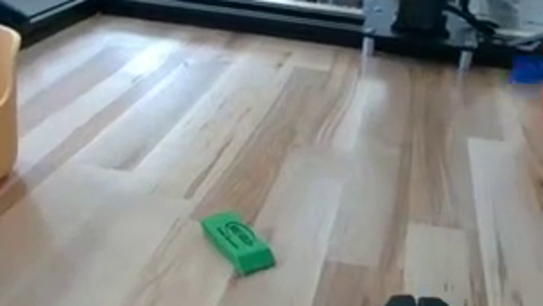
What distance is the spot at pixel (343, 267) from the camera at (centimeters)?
30.0
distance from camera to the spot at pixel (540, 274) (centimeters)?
29.5
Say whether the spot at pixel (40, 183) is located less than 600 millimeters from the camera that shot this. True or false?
true
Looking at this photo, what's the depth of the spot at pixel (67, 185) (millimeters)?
372
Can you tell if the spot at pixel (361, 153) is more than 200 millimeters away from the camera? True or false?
true
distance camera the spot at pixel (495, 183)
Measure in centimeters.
38.8
